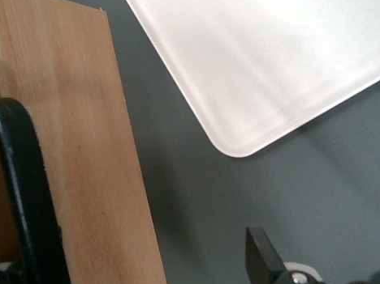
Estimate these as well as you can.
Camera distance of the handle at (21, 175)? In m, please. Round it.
0.10 m.
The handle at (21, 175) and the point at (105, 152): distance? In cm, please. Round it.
8 cm.
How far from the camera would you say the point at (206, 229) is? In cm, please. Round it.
39 cm.
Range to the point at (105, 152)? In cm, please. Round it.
19 cm.
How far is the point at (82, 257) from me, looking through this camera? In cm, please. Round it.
16 cm.
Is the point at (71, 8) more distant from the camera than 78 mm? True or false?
True.
